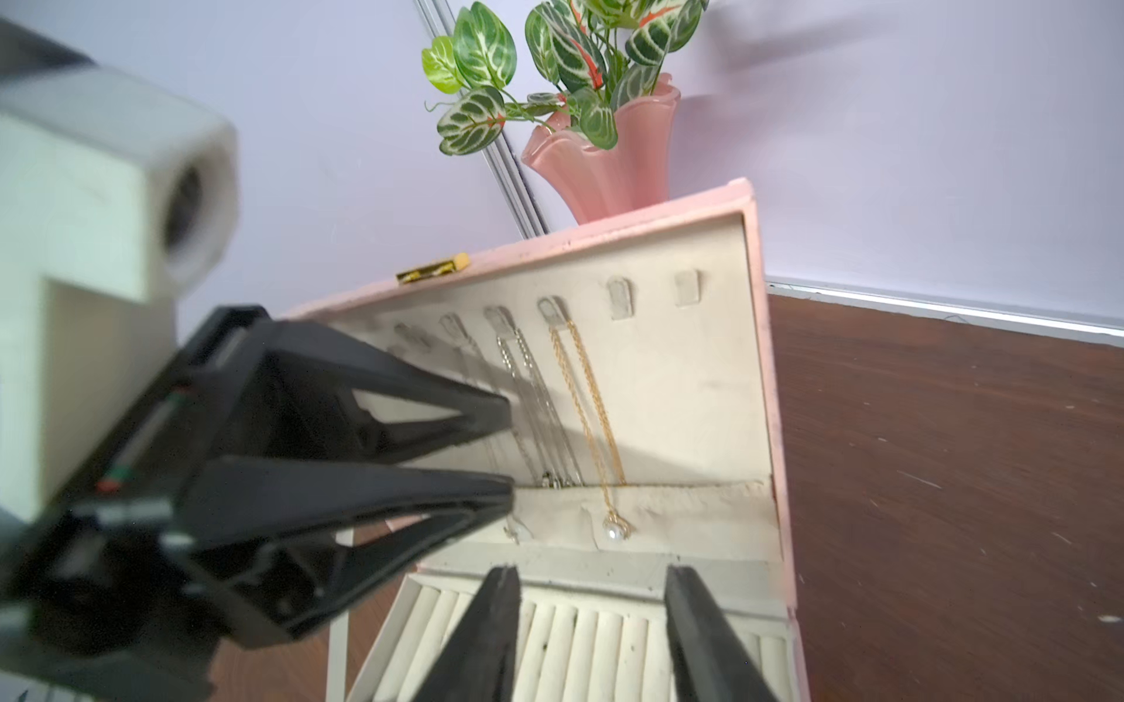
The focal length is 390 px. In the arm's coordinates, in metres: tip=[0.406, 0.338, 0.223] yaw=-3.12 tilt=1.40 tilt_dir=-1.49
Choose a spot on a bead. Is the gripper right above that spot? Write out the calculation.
Bead: pixel (613, 531)
Spot straight below the gripper: below the image
Offset right in the image ≈ -0.012 m
Offset up in the image ≈ 0.065 m
Image right, in the arm's axes = (cos(yaw), sin(yaw)) = (cos(-3.12), sin(-3.12)) = (-1.000, -0.022)
Image up, in the arm's axes = (-sin(yaw), cos(yaw)) = (0.022, -1.000)
Move = offset right · image right + offset up · image up = -0.012 · (-1.000, -0.022) + 0.065 · (0.022, -1.000) = (0.013, -0.065) m
Target = tip + move = (0.406, 0.338) + (0.013, -0.065) = (0.419, 0.273) m
Distance to move = √(0.013² + (-0.065)²) = 0.066 m
Lined up (within 0.02 m)? 0.066 ≥ 0.02, so no
